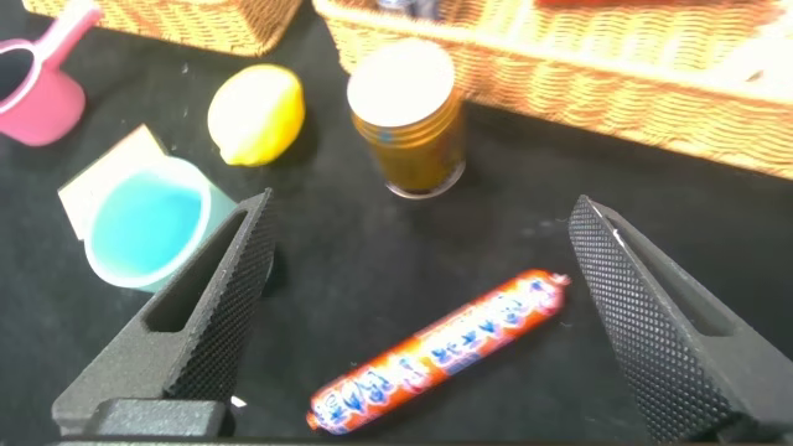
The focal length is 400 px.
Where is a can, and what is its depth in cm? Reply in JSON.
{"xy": [403, 93], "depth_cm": 22.6}
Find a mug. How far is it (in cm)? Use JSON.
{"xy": [164, 208], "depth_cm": 26.1}
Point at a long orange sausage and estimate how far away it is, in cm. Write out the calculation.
Location: (504, 314)
Opposite edges: (310, 425), (568, 278)
Apparent size = sqrt((568 - 310)^2 + (425 - 278)^2) = 297 px
Physical size ≈ 18.0 cm
Distance = focal length * physical size / apparent size = 400 * 18.0 / 297 = 24.2 cm
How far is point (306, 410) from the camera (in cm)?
26.3
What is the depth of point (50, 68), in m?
0.379
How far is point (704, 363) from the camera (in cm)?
7.1
